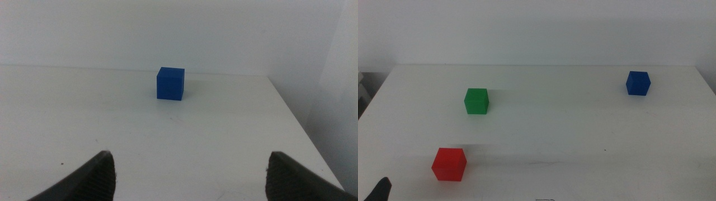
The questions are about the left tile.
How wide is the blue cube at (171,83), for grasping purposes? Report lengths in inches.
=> about 2.1 inches
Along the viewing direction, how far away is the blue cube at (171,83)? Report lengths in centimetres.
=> about 49.0 centimetres
